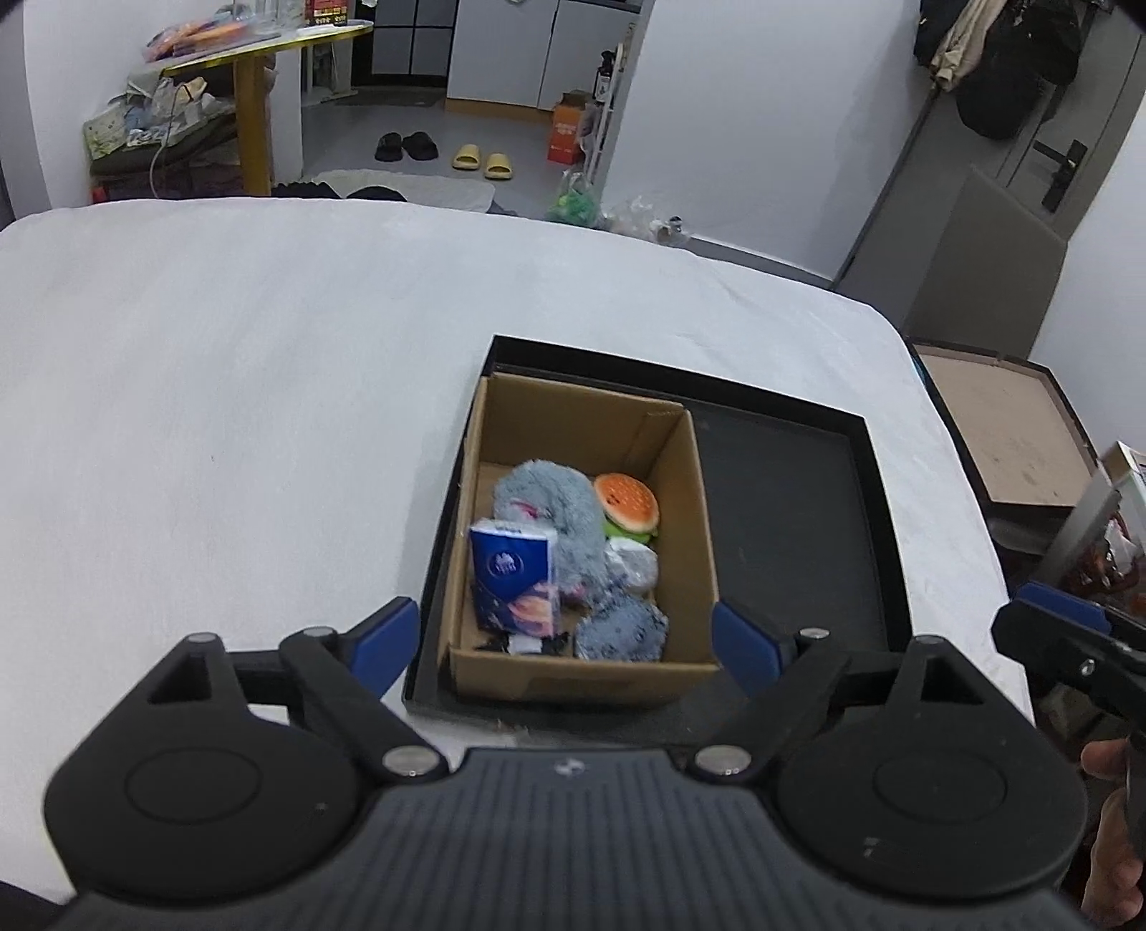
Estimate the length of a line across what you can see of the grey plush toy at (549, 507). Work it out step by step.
Actual span ≈ 8.9 cm
Endpoints: (515, 468), (605, 571)
Span in pixels = √((605 − 515)² + (571 − 468)²) = 137 px
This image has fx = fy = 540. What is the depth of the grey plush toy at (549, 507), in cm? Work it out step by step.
Distance = focal length × actual span ÷ span in pixels = 540 × 8.9 ÷ 137 = 35.1 cm
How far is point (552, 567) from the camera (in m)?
0.30
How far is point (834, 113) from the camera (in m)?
1.15
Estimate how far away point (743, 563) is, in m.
0.42
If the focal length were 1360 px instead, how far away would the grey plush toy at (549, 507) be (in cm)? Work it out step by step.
Distance = focal length × actual span ÷ span in pixels = 1360 × 8.9 ÷ 137 = 88.4 cm
